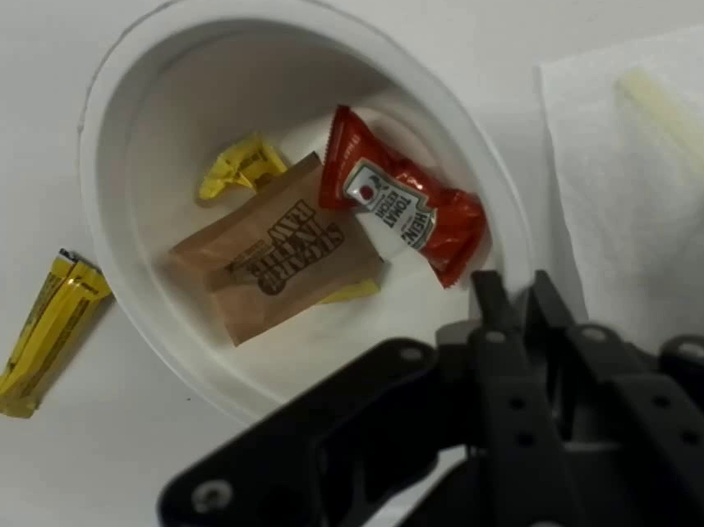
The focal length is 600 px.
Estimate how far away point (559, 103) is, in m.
0.236
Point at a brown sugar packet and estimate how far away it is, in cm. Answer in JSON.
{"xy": [278, 251], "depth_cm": 22.6}
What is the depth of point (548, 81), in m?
0.234
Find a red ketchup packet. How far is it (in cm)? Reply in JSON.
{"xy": [401, 192], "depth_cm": 20.3}
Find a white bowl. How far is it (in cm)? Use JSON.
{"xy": [108, 175], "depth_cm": 20.7}
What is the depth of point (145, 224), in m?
0.222
